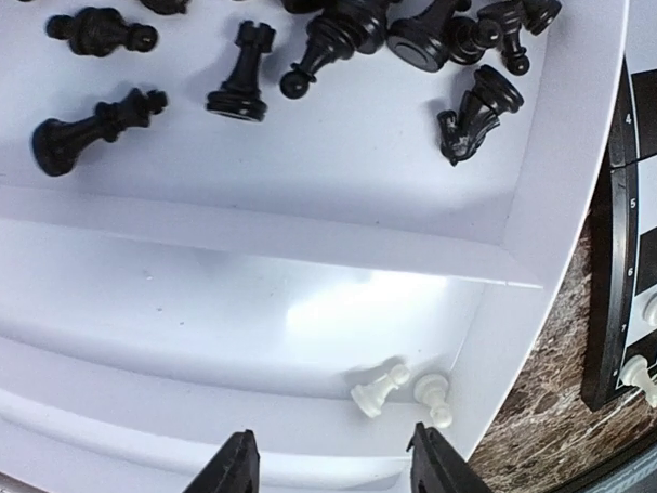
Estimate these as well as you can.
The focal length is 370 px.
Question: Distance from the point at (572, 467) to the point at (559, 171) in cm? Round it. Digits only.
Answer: 25

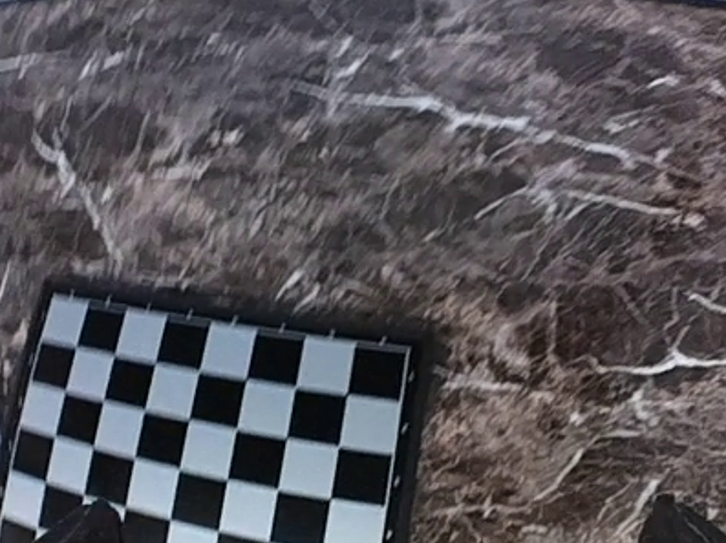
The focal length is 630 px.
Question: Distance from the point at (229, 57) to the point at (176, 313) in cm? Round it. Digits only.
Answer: 23

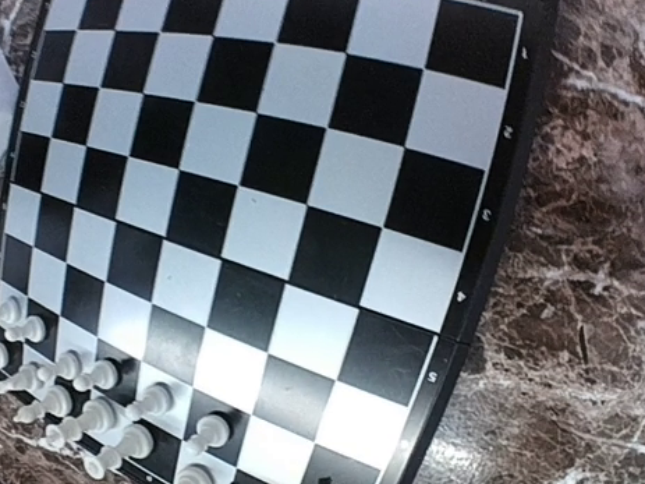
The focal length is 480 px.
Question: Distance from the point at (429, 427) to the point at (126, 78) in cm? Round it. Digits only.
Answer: 21

